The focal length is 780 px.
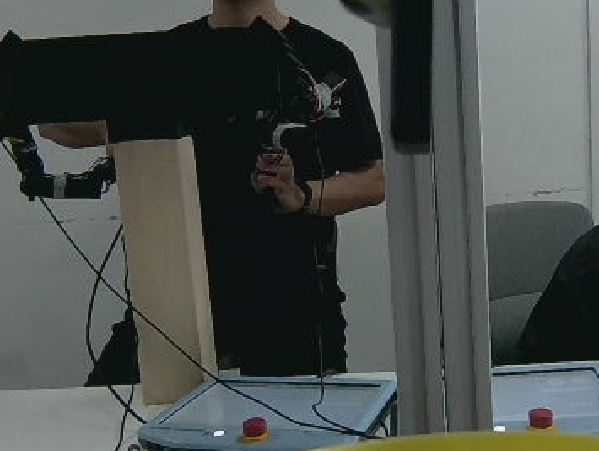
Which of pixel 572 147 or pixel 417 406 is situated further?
pixel 572 147

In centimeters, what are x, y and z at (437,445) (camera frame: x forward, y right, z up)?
(14.6, 2.6, -4.1)

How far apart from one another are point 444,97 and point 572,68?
6.895 feet

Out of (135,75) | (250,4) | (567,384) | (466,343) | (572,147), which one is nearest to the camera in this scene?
(466,343)

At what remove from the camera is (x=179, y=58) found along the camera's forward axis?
3.713ft

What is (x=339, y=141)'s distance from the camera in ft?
4.862

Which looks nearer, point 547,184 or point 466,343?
point 466,343

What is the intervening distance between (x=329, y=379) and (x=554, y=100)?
158.8 cm

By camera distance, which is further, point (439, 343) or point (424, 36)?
point (439, 343)

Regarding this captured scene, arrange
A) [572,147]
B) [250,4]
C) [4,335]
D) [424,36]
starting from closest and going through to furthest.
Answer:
[424,36]
[250,4]
[572,147]
[4,335]

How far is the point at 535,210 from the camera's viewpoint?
2.145m

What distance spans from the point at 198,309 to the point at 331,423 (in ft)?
0.991

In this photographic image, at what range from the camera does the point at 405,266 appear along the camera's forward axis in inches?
19.47

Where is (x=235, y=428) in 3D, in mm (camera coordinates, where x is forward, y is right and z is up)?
(1012, -80, -257)

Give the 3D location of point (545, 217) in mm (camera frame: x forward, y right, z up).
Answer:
(2148, 691, 24)

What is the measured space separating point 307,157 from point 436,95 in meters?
0.970

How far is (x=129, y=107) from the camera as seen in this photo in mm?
1152

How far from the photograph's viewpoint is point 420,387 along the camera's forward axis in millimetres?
510

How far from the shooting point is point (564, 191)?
8.033ft

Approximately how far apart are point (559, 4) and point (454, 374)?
2.137m

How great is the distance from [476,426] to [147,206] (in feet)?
2.523

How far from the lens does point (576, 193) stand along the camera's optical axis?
8.017ft

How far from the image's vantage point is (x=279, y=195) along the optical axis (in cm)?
138.6
